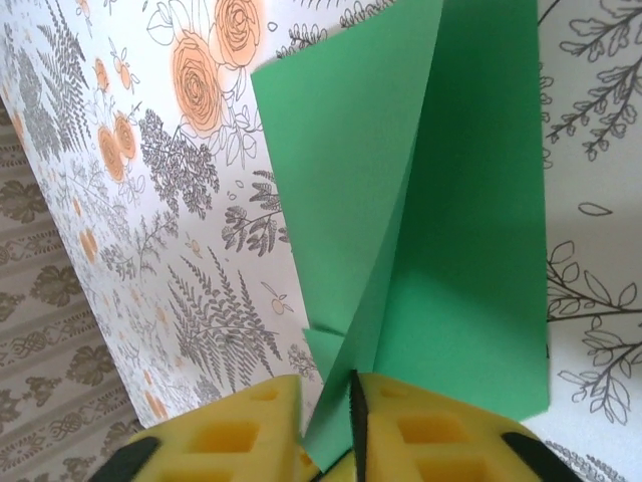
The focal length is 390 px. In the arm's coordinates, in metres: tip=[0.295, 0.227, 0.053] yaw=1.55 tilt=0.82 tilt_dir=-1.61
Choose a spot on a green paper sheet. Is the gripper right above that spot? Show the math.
Green paper sheet: at (444, 315)
Going straight down, the gripper lands at: (419, 322)
Offset right in the picture ≈ 0.007 m
Offset up in the picture ≈ 0.006 m
Picture right, in the arm's axes = (cos(yaw), sin(yaw)) = (cos(1.55), sin(1.55)) = (0.021, 1.000)
Picture up, in the arm's axes = (-sin(yaw), cos(yaw)) = (-1.000, 0.021)
Move = offset right × picture right + offset up × picture up = 0.007 × (0.021, 1.000) + 0.006 × (-1.000, 0.021) = (-0.006, 0.007) m
New position = tip + move = (0.295, 0.227) + (-0.006, 0.007) = (0.289, 0.234) m
Distance to move = √((-0.006)² + 0.007²) = 0.009 m
Lined up (within 0.02 m)? 0.009 < 0.02, so yes
